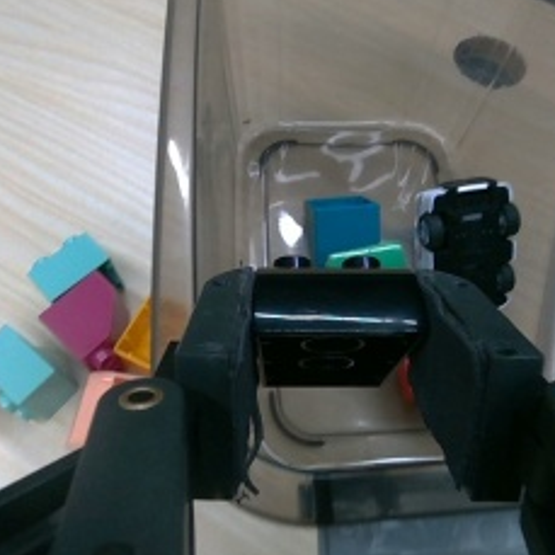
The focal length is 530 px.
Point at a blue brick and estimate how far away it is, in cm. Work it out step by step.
Pixel: (342, 219)
Opposite edges: (309, 233), (379, 227)
Size in the image = √((379 − 309)² + (233 − 227)²) = 70 px
Real size ≈ 3.3 cm
Distance from the camera = focal length × real size / size in the image = 530 × 3.3 / 70 = 25.0 cm
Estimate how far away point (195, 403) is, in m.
0.073
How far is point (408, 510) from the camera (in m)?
0.110
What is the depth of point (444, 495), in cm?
11.2
